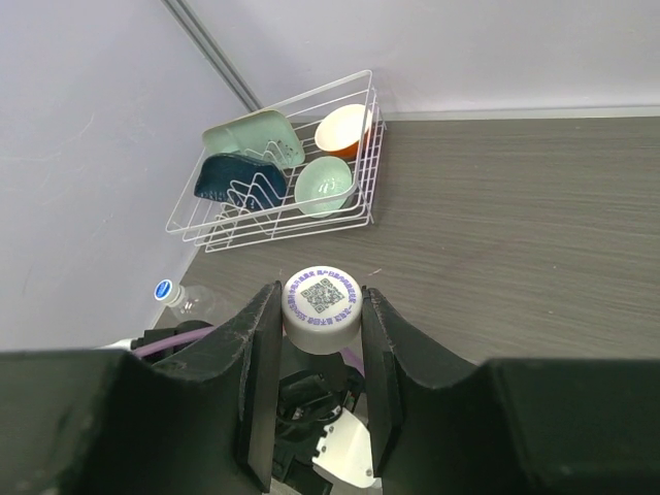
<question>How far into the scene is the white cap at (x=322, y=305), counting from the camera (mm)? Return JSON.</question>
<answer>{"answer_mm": 137}</answer>
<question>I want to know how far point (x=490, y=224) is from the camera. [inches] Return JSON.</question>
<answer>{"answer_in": 23.8}</answer>
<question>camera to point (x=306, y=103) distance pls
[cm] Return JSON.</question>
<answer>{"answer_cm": 84.9}</answer>
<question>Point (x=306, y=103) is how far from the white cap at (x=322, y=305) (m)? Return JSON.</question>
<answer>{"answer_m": 0.783}</answer>
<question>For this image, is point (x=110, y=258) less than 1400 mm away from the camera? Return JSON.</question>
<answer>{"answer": true}</answer>
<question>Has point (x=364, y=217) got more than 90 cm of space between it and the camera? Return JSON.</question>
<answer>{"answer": false}</answer>
